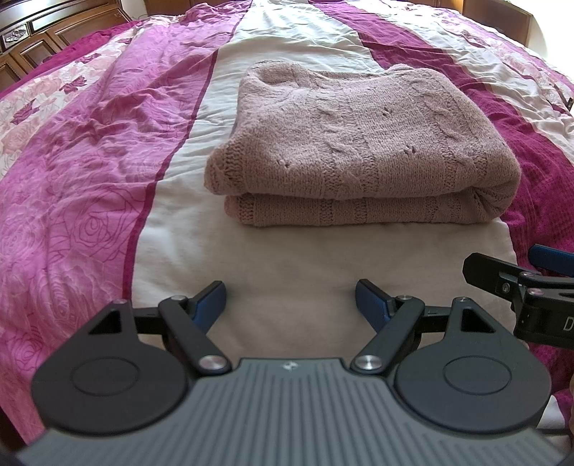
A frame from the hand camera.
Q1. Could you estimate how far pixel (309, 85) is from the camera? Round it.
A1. 24 cm

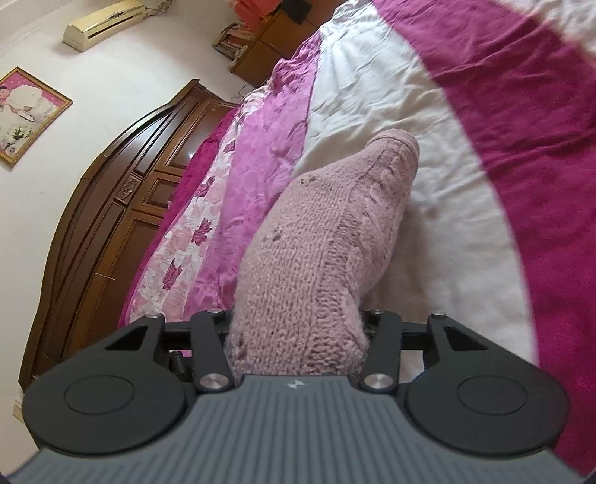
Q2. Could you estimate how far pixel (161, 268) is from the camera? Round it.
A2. 80 cm

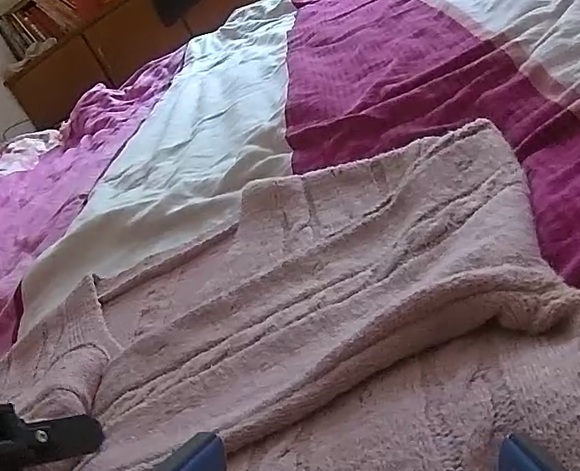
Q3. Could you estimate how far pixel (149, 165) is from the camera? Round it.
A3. 69 cm

